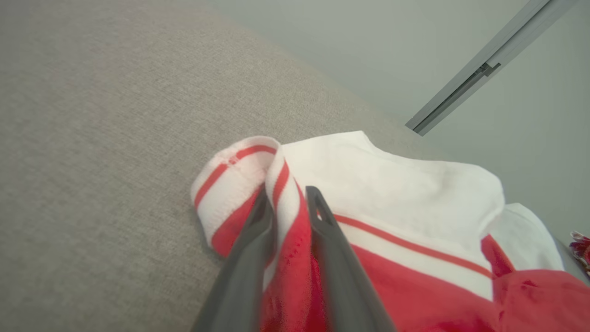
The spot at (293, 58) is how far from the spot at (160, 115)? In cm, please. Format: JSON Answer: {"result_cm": 22.8}
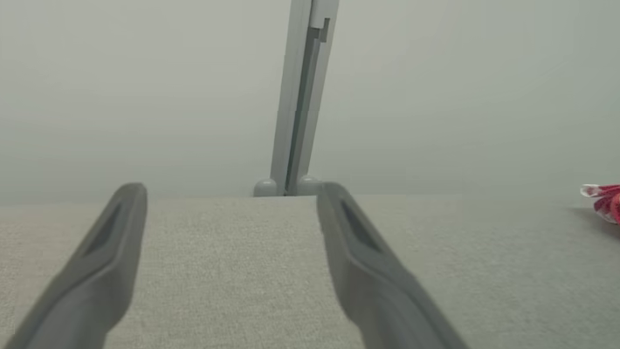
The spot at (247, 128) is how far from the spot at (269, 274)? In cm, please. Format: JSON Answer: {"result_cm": 40.1}
